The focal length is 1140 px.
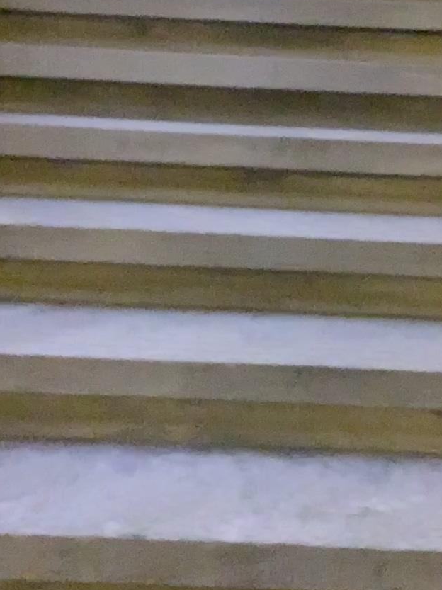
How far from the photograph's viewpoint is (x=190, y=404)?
70.5 inches

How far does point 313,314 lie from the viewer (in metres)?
2.01

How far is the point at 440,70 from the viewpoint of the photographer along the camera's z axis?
267 cm

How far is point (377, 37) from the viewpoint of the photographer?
2.85m

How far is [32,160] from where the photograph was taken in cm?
238

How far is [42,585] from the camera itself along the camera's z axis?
5.08ft

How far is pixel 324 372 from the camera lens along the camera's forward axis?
177 cm

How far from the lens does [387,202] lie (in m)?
2.33

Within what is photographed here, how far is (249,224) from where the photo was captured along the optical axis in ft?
6.71
